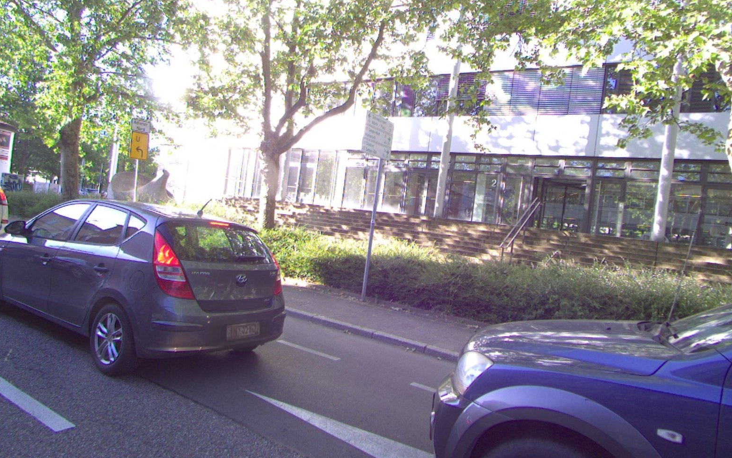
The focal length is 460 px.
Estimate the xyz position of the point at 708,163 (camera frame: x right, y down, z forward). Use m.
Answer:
(12.75, -2.35, 17.29)

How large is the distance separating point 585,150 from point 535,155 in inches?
79.4

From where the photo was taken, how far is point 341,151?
2648cm

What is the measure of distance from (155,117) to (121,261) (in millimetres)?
20866

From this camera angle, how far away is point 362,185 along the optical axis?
82.4 ft

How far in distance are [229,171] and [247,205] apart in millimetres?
9222

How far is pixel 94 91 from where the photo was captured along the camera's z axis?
18.3 meters

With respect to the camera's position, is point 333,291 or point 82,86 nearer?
point 333,291

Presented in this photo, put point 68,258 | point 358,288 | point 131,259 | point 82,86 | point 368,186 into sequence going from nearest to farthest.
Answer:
point 131,259, point 68,258, point 358,288, point 82,86, point 368,186

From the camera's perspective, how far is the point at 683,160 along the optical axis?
58.0 feet

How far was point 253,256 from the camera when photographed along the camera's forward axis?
4.84m

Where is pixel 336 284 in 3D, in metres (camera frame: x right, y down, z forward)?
(-0.62, 1.15, 9.99)

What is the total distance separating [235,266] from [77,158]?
16.3 m

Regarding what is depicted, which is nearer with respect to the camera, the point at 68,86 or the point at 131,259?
the point at 131,259

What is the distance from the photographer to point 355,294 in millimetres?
9620

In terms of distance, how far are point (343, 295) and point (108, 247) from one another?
5802mm

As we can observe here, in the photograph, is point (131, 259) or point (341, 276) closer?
point (131, 259)

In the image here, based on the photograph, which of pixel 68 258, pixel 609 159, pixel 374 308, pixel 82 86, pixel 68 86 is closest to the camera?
pixel 68 258

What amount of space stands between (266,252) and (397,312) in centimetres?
420

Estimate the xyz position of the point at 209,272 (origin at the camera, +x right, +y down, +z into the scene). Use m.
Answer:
(-1.39, 0.37, 4.12)

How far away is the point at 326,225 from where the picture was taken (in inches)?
746

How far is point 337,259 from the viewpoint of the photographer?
1032 cm

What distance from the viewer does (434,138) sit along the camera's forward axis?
2290 cm
